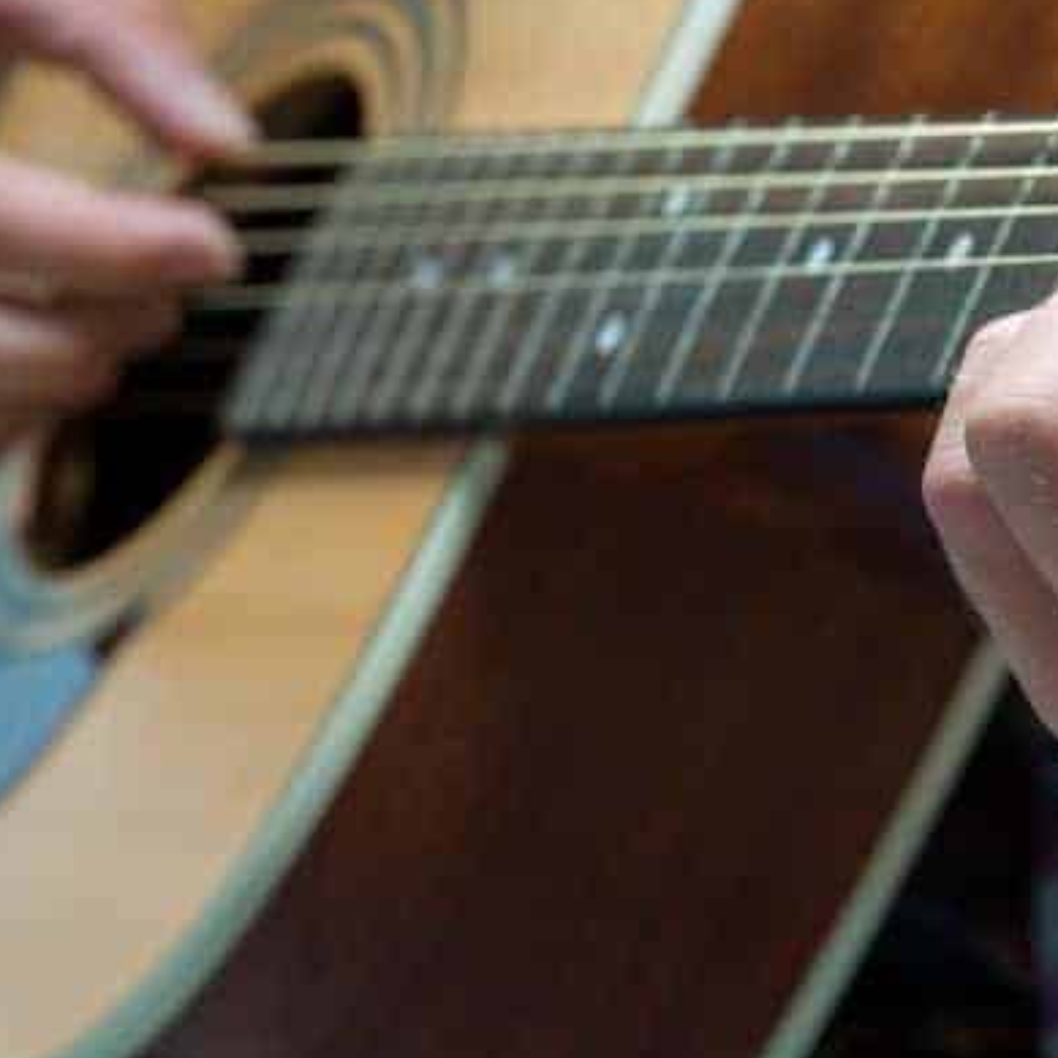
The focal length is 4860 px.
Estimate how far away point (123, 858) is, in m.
0.938
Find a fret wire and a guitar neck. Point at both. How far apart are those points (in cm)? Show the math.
Fret wire: pixel (852, 254), depth ≈ 83.5 cm
Guitar neck: pixel (798, 257), depth ≈ 85.0 cm
Offset across the image ≈ 1.0 cm
Depth offset = 85.0 - 83.5 = 1.5 cm
Straight-line distance = √(offset across the image² + depth offset²) = √(1.0² + 1.5²) = 1.8 cm
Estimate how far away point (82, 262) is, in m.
0.995
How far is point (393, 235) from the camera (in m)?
0.972
